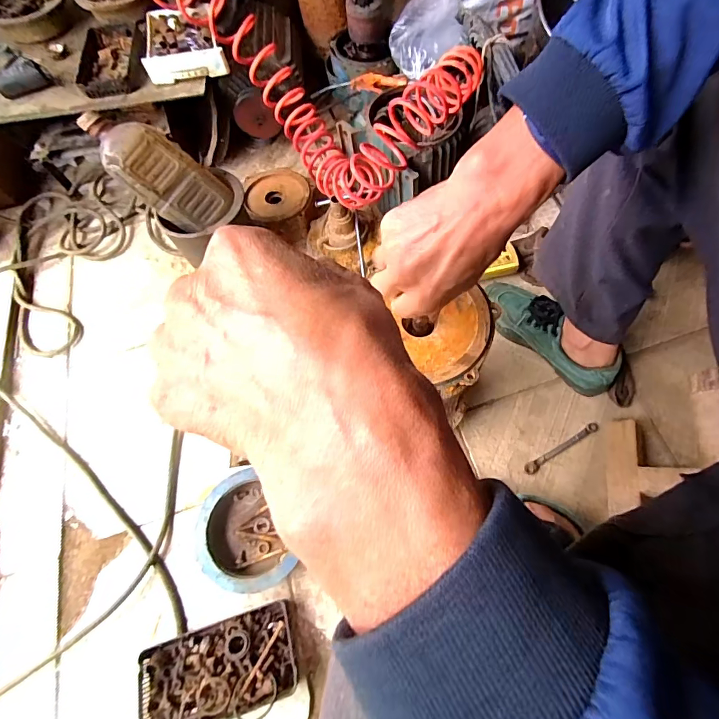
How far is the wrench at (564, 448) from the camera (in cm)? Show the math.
Edges: (525, 472), (598, 424)
Physical span across the line of sight ≈ 13.9 cm
Apparent span = √((598 - 525)² + (472 - 424)²) = 87 px
Focal length ≈ 420 px
Distance from the camera = focal length · physical span / apparent span = 420 · 13.9 / 87 = 67.1 cm
